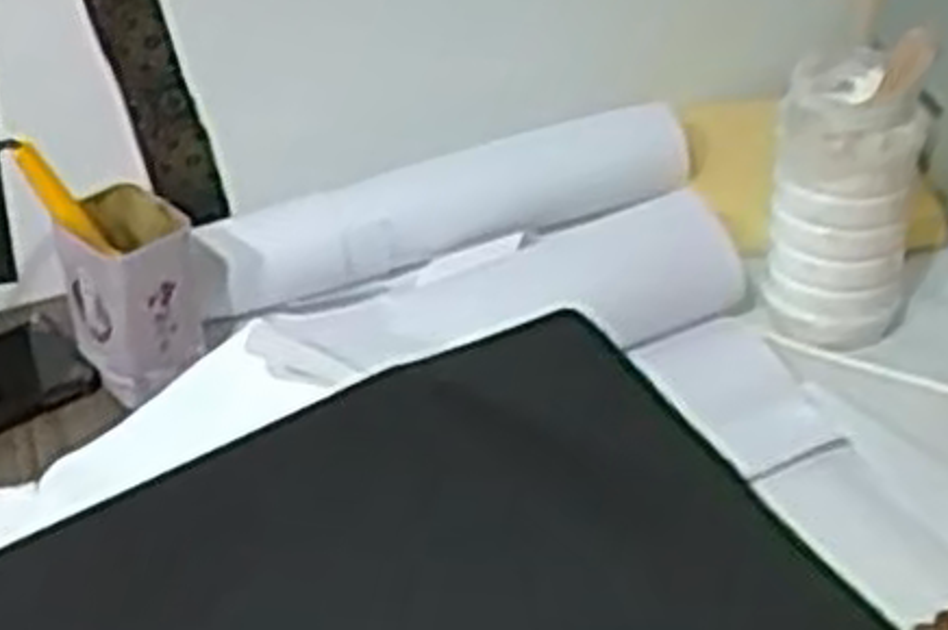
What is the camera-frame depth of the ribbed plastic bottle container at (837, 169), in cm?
91.8
